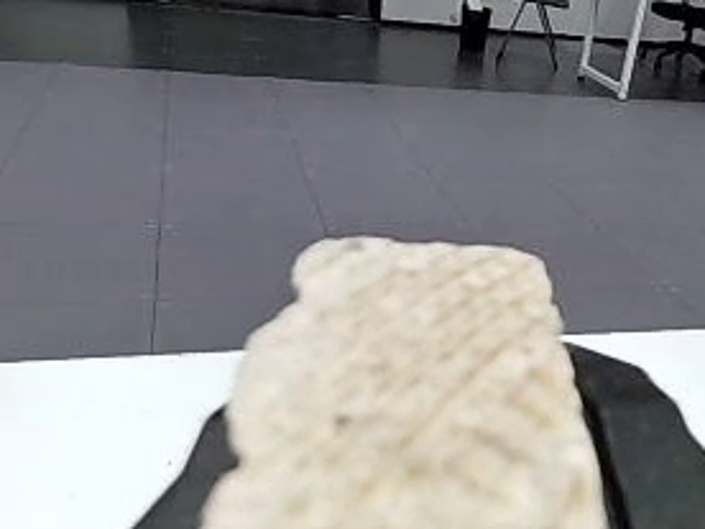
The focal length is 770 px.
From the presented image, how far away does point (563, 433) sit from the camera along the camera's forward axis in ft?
0.198

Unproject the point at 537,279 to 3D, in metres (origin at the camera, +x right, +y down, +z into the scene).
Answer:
(0.019, 0.001, 0.078)

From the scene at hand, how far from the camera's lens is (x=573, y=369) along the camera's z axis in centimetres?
7.0

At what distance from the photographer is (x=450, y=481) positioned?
58 millimetres

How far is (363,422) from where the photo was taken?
64 millimetres

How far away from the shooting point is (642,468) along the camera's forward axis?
0.060 m

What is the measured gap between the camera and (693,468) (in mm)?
59

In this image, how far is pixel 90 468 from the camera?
364mm

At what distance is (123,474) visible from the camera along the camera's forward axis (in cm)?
36.2

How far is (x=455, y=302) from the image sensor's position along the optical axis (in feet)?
0.246
